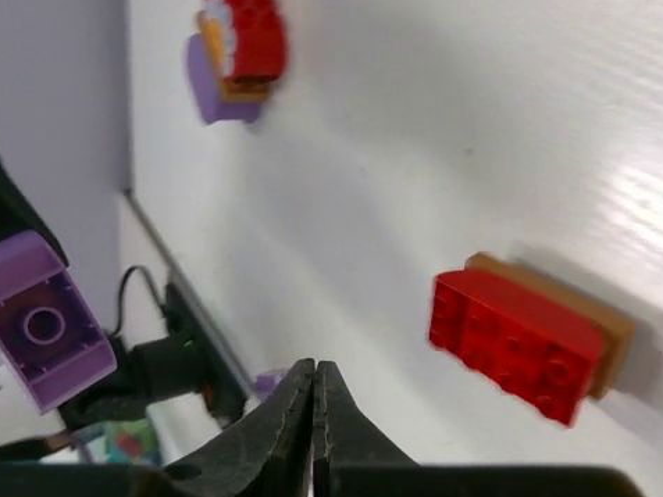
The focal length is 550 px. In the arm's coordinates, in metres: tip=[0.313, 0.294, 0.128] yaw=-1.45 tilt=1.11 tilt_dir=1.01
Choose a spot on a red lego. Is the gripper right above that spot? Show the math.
Red lego: pixel (535, 347)
Spot straight below the gripper: (500, 326)
Offset right in the image ≈ 0.013 m
Offset up in the image ≈ -0.005 m
Image right, in the arm's axes = (cos(yaw), sin(yaw)) = (cos(-1.45), sin(-1.45)) = (0.121, -0.993)
Image up, in the arm's axes = (-sin(yaw), cos(yaw)) = (0.993, 0.121)
Move = offset right · image right + offset up · image up = 0.013 · (0.121, -0.993) + (-0.005) · (0.993, 0.121) = (-0.003, -0.014) m
Goal = tip + move = (0.313, 0.294) + (-0.003, -0.014) = (0.310, 0.280) m
Distance to move = √((-0.003)² + (-0.014)²) = 0.014 m
Lined up (within 0.02 m)? 0.014 < 0.02, so yes
